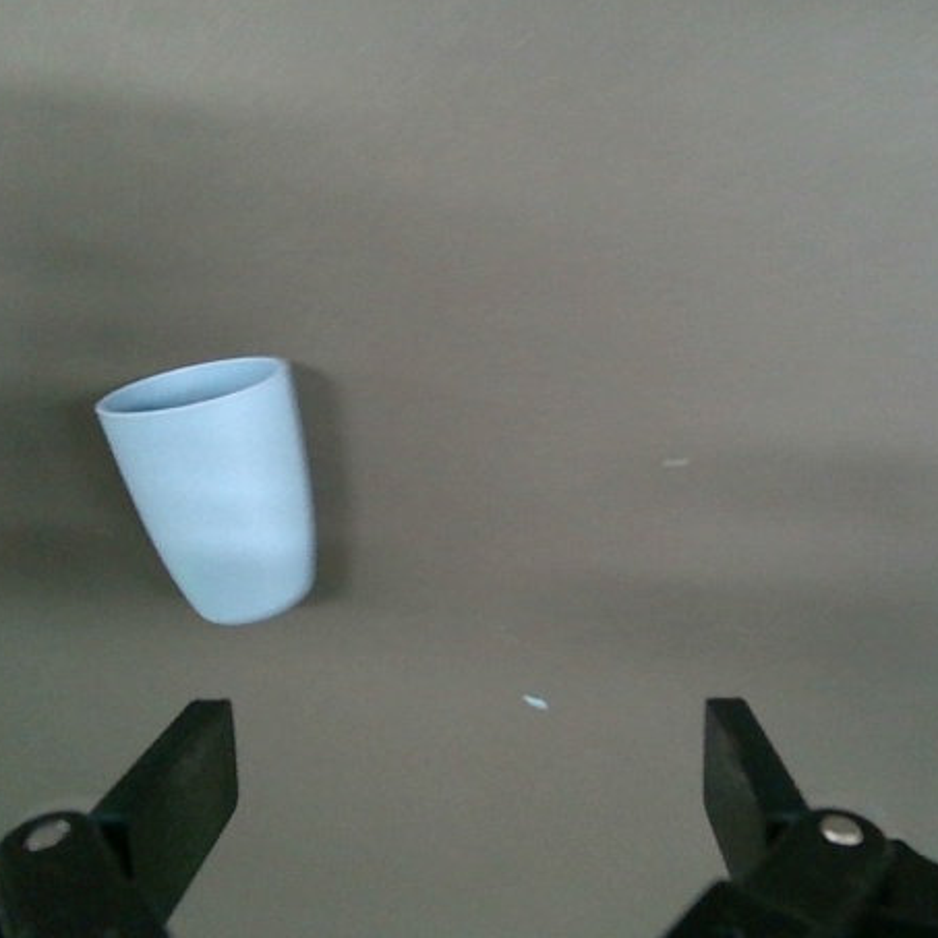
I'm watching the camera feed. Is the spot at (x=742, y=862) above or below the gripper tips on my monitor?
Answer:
below
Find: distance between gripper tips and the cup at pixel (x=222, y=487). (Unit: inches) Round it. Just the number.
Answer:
8
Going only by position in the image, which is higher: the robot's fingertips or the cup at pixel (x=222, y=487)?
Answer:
the cup at pixel (x=222, y=487)
